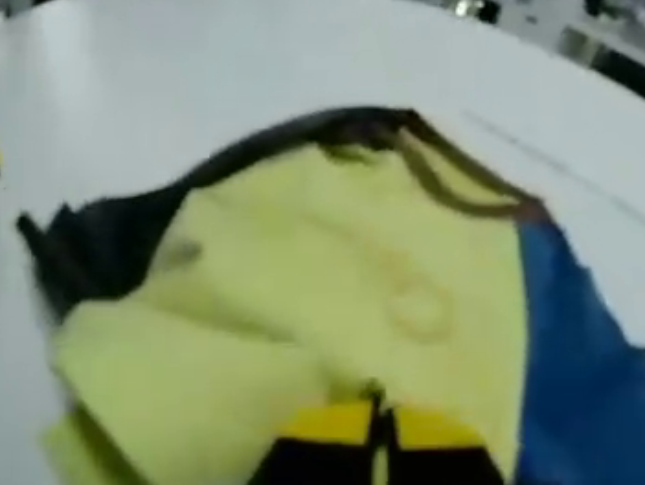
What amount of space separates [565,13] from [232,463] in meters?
2.482

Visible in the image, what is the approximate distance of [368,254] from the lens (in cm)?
20.7

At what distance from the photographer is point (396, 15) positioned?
0.732 m

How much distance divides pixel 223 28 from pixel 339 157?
43.8cm

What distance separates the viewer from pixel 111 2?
80.2 centimetres

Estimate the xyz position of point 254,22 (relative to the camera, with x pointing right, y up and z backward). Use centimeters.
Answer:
(-12.8, 37.3, -58.0)

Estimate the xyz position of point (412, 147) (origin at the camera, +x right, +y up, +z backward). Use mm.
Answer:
(68, 72, -282)

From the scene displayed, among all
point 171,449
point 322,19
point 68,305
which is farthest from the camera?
point 322,19

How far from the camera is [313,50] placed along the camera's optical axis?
0.476 metres

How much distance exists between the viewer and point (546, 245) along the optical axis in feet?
0.744

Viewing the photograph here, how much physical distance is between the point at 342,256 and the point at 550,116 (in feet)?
1.243

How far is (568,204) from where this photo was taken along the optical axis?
26.9 centimetres

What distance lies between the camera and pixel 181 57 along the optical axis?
0.435m

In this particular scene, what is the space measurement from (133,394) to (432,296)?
0.147 m

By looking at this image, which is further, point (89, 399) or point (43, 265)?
point (43, 265)

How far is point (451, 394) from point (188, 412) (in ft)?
0.354

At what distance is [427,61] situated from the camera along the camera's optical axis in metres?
0.495

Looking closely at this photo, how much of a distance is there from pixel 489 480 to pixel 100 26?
2.837 feet

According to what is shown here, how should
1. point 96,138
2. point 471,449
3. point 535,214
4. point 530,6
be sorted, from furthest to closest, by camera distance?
point 530,6
point 96,138
point 535,214
point 471,449

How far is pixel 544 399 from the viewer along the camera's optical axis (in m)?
0.151

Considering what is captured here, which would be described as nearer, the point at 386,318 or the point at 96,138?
the point at 386,318

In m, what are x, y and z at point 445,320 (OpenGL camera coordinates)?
(0.060, -0.040, -0.182)
